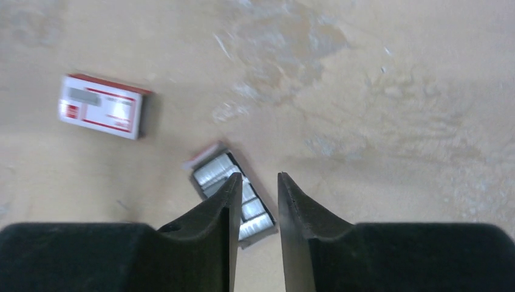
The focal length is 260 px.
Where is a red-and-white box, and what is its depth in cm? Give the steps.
Pixel: (101, 103)
Edge pixels: (96, 129), (108, 81)
Span in pixels = sqrt((108 - 96)**2 + (129 - 81)**2) = 49 px
Physical span ~ 4.0 cm
Depth = focal length * physical span / span in pixels = 260 * 4.0 / 49 = 21.2 cm
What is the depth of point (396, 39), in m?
0.189
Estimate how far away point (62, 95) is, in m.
0.209
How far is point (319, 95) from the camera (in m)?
0.201
